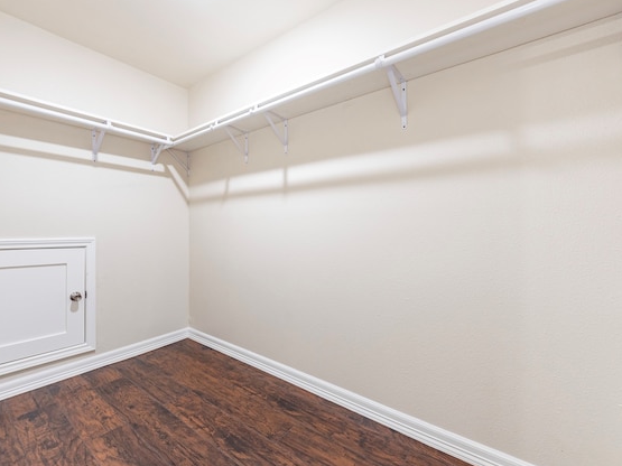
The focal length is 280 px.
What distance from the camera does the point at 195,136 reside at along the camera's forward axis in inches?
80.8

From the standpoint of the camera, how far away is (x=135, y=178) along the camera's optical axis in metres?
2.24

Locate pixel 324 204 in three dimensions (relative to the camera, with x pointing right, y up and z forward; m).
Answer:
(0.08, 0.18, 1.75)

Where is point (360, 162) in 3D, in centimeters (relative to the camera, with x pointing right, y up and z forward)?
(28, 40, 162)

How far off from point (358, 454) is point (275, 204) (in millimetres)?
1485

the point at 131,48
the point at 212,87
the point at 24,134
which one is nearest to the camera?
the point at 24,134

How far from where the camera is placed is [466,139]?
1330 mm

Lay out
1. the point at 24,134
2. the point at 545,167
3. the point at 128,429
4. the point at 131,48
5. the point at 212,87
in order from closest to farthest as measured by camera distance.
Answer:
1. the point at 545,167
2. the point at 128,429
3. the point at 24,134
4. the point at 131,48
5. the point at 212,87

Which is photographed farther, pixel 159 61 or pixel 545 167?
pixel 159 61

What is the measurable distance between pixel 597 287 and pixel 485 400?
636 mm

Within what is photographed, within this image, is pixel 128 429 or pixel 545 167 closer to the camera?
pixel 545 167

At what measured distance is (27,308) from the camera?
170cm

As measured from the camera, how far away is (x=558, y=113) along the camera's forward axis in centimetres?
115

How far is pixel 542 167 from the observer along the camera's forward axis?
46.4 inches

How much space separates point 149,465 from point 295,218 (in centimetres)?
146

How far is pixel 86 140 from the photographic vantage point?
1.95 metres

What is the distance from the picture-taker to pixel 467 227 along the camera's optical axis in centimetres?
132

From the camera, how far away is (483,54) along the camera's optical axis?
1268mm

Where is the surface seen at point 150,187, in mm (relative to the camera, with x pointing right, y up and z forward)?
(-1410, 398, 2341)

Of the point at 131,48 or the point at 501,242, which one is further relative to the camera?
the point at 131,48

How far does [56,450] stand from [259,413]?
969mm

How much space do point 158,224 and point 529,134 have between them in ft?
8.45

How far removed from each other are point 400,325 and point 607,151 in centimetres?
107
